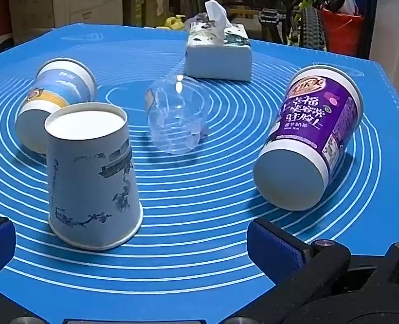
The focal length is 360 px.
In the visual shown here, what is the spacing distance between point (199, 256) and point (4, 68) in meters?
0.463

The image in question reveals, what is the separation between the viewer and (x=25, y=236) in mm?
222

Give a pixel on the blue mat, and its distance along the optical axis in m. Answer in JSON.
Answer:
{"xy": [235, 263], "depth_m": 0.220}

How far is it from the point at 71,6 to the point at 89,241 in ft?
3.536

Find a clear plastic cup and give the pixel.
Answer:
[174, 117]

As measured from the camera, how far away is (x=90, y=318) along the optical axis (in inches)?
6.97

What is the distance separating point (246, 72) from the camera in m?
0.467

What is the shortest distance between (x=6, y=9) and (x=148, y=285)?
126.2cm

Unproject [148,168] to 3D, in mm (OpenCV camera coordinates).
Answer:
(-42, 6, 300)

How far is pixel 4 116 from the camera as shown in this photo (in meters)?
0.364

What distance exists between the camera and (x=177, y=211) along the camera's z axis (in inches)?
10.17

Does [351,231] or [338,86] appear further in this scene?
[338,86]

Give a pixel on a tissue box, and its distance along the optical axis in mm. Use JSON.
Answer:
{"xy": [218, 52], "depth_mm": 454}

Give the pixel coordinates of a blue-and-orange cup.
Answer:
[53,100]

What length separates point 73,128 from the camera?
0.648 ft

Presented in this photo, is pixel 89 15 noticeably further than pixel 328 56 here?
Yes

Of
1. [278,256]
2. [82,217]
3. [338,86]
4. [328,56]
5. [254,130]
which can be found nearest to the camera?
[278,256]

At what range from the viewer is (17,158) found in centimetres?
29.9

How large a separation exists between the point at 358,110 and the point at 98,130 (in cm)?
22.6

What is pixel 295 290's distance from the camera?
0.243ft

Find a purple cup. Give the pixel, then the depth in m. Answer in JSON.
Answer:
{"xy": [311, 134], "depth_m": 0.245}

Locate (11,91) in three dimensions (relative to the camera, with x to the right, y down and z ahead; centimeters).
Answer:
(-24.3, -9.1, 42.3)
